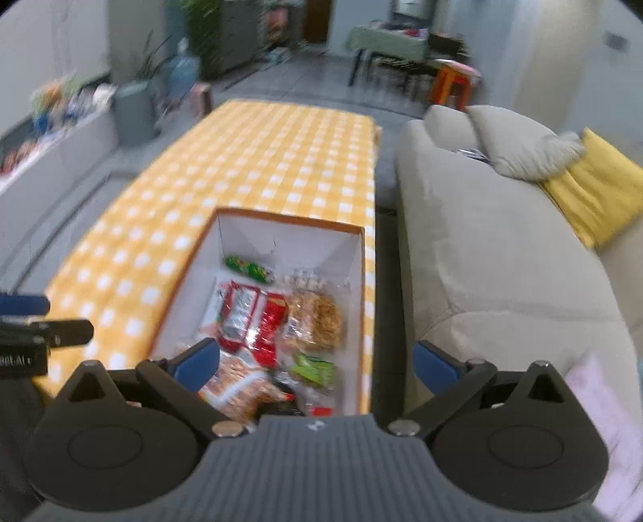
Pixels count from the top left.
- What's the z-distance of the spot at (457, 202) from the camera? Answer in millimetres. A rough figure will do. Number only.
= 733
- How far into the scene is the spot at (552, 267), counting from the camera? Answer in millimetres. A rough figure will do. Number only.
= 585
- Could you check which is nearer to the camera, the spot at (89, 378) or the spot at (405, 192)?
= spot at (89, 378)
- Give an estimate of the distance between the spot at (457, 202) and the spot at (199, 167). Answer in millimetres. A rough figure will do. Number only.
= 674
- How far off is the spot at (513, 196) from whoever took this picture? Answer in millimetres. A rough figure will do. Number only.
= 775
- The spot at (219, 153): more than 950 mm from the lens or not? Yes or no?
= no
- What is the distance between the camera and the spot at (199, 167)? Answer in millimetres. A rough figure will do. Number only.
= 683
